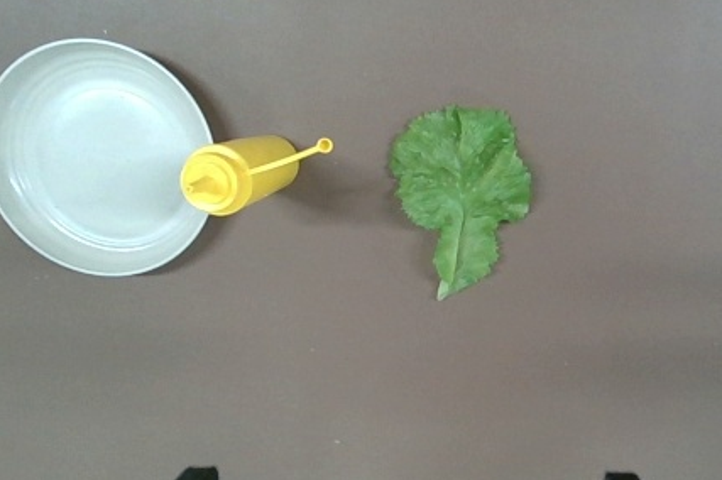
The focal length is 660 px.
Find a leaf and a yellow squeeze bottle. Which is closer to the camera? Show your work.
Leaf: pixel (462, 174), depth ≈ 55.9 cm
Yellow squeeze bottle: pixel (229, 174), depth ≈ 42.2 cm
Comparison: 42.2 < 55.9
Closer to the camera: yellow squeeze bottle
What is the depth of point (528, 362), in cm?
61.4
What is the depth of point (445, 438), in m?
0.63
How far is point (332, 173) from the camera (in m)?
0.57
